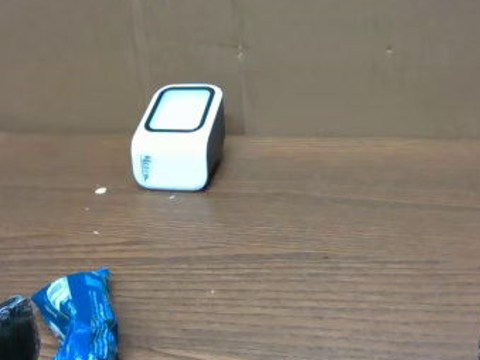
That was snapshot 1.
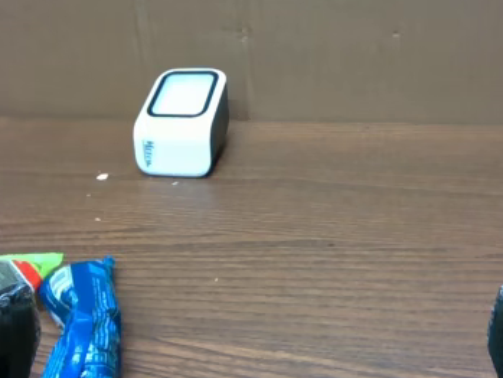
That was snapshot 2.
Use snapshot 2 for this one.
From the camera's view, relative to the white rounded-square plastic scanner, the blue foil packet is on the left.
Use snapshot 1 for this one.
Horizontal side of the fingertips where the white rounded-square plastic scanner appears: left
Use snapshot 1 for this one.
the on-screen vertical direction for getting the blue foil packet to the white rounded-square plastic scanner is up
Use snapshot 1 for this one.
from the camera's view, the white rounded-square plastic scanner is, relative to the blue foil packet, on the right.
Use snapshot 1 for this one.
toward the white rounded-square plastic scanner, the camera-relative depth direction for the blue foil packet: farther
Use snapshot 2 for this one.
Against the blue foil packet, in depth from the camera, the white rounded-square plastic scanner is farther.
